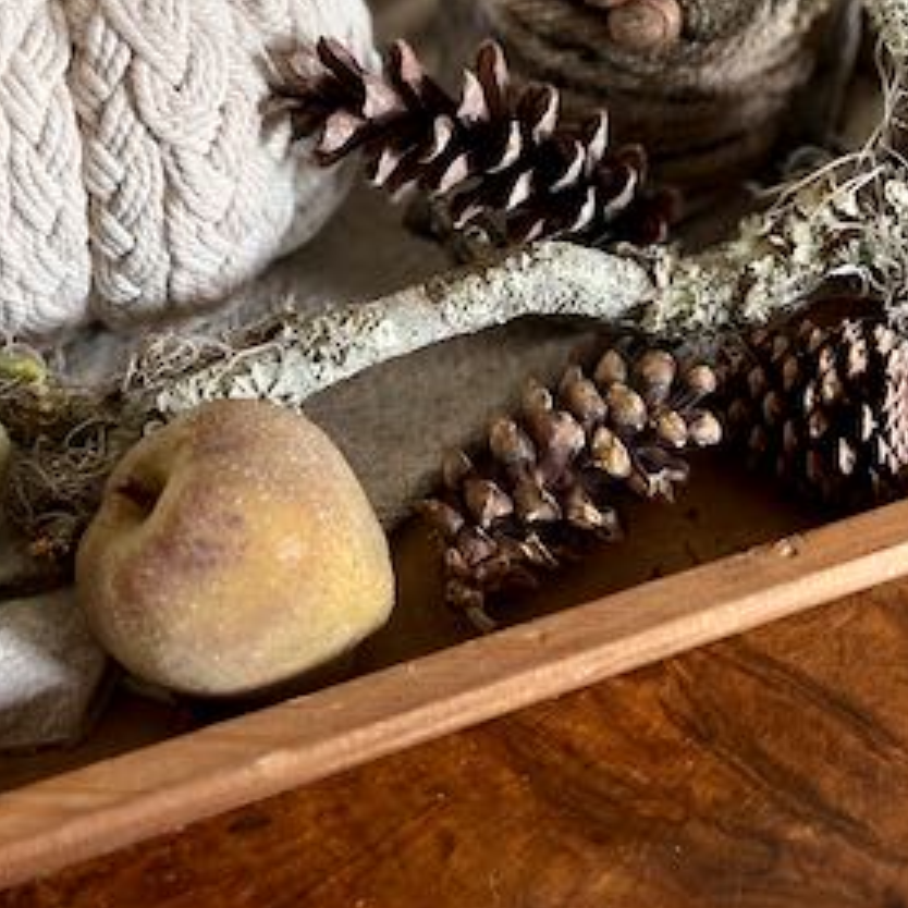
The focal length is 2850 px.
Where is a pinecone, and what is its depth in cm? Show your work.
Pixel: (475, 148)
Edges: (279, 76), (671, 220)
Apparent size = sqrt((671 - 279)**2 + (220 - 76)**2) = 418 px
Real size ~ 12.1 cm
Depth = focal length * real size / apparent size = 2850 * 12.1 / 418 = 82.5 cm
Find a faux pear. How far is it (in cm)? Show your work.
Pixel: (233, 553)
Edges: (80, 602), (370, 511)
Apparent size = sqrt((370 - 80)**2 + (602 - 511)**2) = 304 px
Real size ~ 7.7 cm
Depth = focal length * real size / apparent size = 2850 * 7.7 / 304 = 72.2 cm
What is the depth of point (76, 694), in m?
0.740
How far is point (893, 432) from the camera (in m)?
0.791
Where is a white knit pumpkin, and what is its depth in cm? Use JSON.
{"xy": [70, 70], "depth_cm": 79.0}
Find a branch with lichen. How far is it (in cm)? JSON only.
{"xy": [867, 240], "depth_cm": 81.5}
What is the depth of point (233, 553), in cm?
71.1
